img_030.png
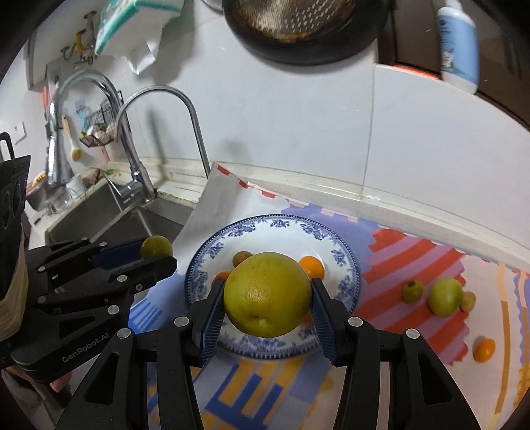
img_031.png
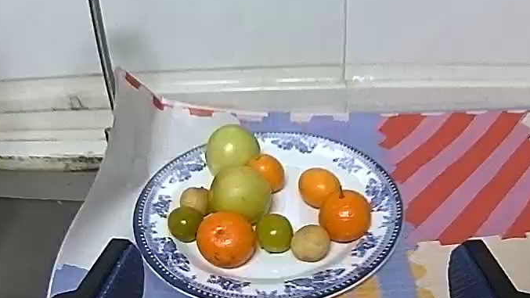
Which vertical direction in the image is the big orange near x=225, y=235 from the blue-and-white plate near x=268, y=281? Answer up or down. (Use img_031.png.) up
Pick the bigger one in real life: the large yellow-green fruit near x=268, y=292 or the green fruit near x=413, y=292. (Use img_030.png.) the large yellow-green fruit
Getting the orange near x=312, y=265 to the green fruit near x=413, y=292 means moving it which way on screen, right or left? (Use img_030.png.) right
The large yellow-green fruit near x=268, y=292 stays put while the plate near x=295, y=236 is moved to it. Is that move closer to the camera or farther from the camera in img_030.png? closer
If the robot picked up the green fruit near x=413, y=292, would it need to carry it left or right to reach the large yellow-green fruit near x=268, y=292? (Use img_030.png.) left
